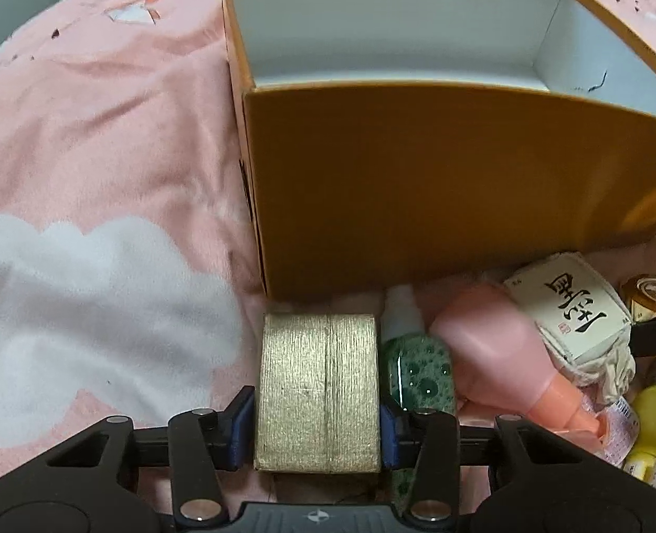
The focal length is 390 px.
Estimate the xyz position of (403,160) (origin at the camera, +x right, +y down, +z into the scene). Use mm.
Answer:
(23, -32, 114)

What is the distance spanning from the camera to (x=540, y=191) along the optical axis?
144mm

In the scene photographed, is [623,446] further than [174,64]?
No

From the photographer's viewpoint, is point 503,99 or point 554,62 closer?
point 503,99

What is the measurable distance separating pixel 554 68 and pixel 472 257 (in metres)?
0.259

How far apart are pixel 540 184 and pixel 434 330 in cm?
8.0

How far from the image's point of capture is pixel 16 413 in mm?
88

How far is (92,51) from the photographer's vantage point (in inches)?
9.14

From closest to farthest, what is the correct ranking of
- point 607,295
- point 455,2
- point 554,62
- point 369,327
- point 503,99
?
point 503,99, point 369,327, point 607,295, point 455,2, point 554,62

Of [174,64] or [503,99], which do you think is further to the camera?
[174,64]

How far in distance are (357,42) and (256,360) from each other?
10.28 inches

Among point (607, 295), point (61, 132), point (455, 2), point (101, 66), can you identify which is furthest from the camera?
point (455, 2)

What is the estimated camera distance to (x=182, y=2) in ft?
1.056

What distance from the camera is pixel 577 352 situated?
16.1cm

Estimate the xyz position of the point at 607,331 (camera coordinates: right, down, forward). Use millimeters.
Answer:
(149, 30, 167)

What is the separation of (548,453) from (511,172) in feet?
0.315

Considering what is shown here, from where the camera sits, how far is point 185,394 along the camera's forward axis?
0.133 m

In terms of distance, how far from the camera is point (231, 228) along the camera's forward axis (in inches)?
7.34

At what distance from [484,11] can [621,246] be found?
21.9 cm

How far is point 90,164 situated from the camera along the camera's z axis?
0.523ft

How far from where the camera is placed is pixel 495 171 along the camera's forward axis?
12.7cm

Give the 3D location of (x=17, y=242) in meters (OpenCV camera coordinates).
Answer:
(-0.120, -0.013, 0.118)
